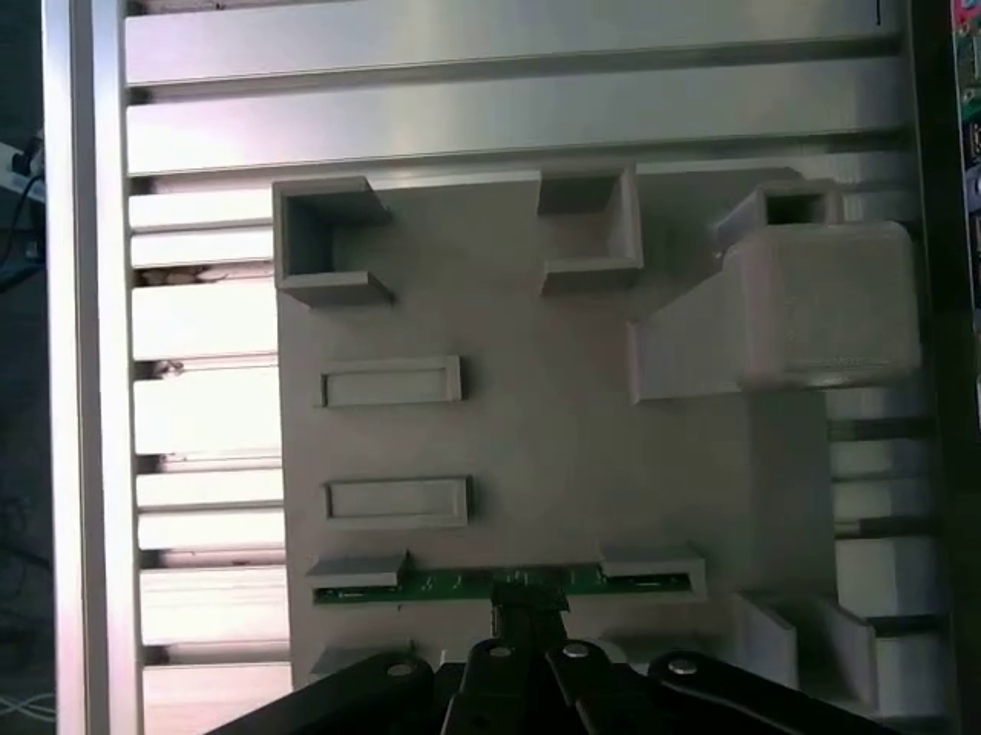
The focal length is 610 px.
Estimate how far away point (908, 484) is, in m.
0.242
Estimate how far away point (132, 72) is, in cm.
26.1
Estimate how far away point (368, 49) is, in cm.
25.6
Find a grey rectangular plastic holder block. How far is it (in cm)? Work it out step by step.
Pixel: (373, 504)
Edge pixels: (327, 503), (466, 503)
Span in pixels = 466 - 327 = 139 px
Physical span ≈ 5.4 cm
Depth = focal length * physical span / span in pixels = 610 * 5.4 / 139 = 23.7 cm
